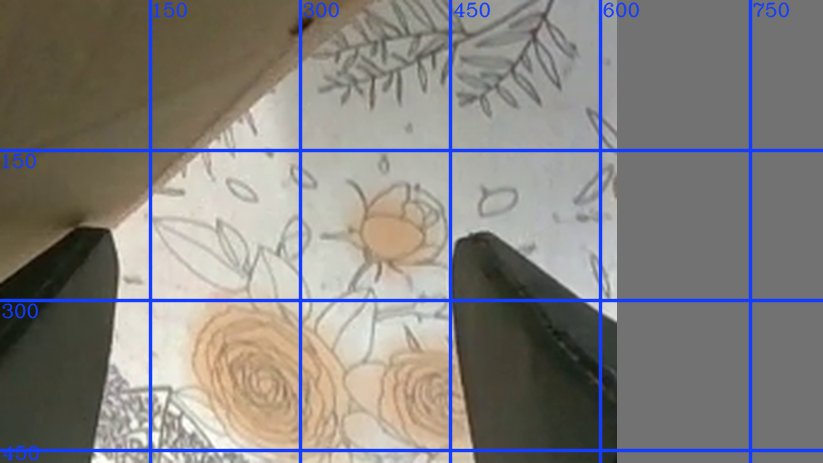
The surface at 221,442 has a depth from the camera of 0.252m.
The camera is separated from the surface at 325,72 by 0.193m.
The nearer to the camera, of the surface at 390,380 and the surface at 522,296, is the surface at 522,296.
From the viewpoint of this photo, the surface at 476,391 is 0.138m away.
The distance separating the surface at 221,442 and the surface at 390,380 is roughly 0.054m.
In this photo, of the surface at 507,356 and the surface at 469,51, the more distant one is the surface at 469,51.
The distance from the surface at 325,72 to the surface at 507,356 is 0.090m.
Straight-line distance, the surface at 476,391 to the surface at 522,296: 0.026m.
